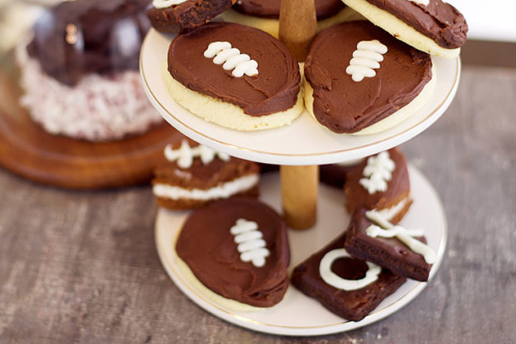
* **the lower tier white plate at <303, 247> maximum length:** 22.3 centimeters
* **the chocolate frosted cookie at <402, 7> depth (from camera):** 73.7 centimeters
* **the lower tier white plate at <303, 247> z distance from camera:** 86.5 centimeters
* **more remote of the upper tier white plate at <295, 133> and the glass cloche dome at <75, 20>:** the glass cloche dome
